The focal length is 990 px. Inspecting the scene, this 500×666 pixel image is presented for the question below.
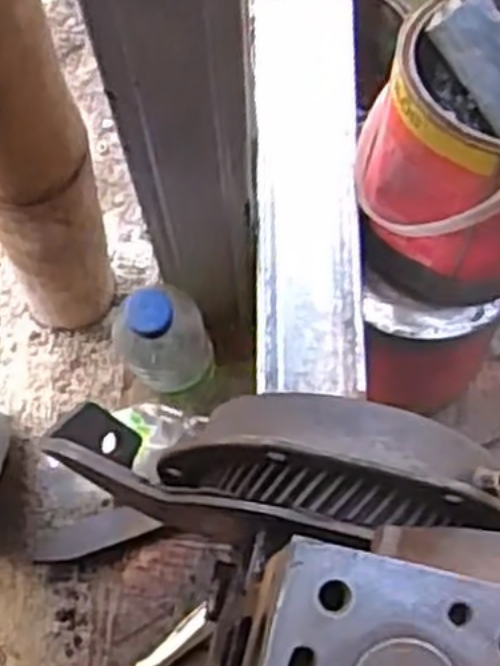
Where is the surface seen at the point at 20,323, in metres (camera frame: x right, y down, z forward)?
(-0.223, -0.009, 0.954)

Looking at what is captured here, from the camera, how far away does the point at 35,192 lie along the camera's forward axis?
65.1cm

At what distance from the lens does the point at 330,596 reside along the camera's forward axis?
315 millimetres

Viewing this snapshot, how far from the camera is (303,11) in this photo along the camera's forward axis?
2.722ft

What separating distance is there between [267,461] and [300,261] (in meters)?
0.267

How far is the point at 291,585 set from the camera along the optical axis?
1.035 feet

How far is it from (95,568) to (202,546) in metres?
0.098

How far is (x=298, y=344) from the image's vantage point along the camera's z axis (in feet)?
2.376

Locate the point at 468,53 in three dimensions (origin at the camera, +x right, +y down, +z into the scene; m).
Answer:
(0.134, -0.171, 0.622)

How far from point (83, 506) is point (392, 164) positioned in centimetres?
40.7

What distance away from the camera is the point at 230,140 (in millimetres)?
588

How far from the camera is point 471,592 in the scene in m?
0.319

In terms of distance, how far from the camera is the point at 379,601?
12.43 inches

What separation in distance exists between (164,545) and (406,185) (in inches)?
14.74

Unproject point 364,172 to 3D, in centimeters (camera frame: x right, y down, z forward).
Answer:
(8.1, -11.3, 71.2)

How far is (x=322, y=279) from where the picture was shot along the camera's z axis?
2.425 ft

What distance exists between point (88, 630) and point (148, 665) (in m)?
0.075
